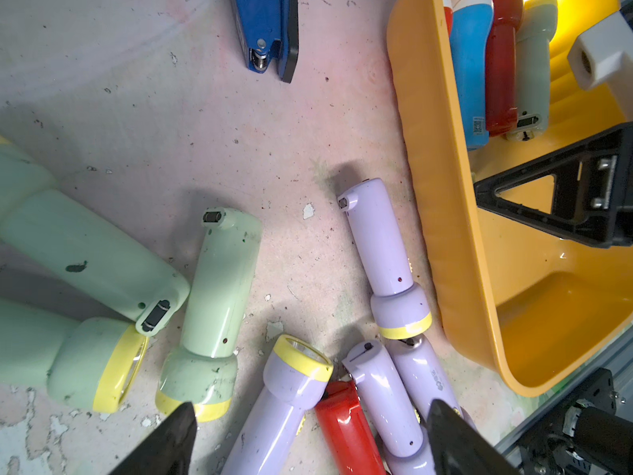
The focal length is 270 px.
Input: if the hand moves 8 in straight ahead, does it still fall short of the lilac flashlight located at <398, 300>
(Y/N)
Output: N.
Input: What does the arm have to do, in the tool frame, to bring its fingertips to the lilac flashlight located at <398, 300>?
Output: Move 2.7 in right, 1.5 in down and 4.3 in forward.
